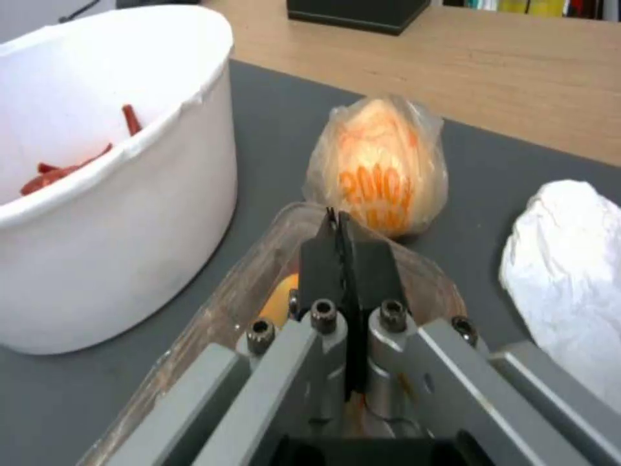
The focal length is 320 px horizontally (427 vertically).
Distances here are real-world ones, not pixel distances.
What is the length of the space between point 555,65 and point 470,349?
0.372 m

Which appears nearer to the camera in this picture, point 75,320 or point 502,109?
point 75,320

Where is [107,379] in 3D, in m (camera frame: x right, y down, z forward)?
(-0.116, 0.064, 0.179)

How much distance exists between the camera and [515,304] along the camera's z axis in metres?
0.171

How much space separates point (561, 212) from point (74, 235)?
25.1 cm

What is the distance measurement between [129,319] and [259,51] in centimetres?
35.6

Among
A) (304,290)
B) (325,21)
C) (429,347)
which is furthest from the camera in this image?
(325,21)

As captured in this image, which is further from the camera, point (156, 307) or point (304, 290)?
point (156, 307)

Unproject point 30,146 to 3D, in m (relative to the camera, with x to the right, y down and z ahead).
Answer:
(-0.239, -0.053, 0.266)

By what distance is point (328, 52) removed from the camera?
41.9 centimetres

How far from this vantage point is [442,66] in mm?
360

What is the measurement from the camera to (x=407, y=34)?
42.2 cm

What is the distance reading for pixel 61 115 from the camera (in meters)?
0.281

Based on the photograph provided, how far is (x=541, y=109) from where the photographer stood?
29.0cm

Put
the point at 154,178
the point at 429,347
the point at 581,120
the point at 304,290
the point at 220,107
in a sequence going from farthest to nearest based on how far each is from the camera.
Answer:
the point at 581,120, the point at 220,107, the point at 154,178, the point at 304,290, the point at 429,347

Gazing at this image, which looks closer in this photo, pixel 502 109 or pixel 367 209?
pixel 367 209

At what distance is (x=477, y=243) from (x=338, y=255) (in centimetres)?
12.5

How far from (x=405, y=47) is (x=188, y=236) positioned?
0.335 meters

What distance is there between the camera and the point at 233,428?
6.1 centimetres

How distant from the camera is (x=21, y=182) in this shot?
0.854ft

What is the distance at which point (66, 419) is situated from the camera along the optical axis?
16.9 centimetres

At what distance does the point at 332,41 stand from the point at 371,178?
0.315 m

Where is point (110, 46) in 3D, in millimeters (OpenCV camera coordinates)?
(-181, -124, 283)
